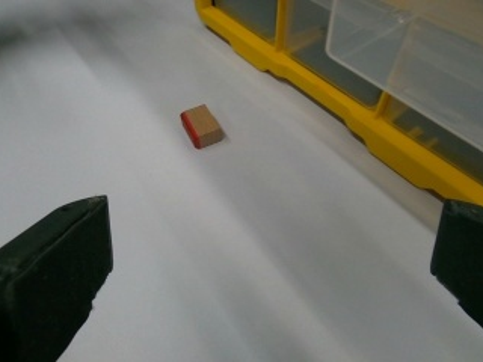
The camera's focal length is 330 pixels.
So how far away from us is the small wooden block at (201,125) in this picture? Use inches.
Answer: 11 inches.
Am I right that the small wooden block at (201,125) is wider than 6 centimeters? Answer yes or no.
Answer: No.
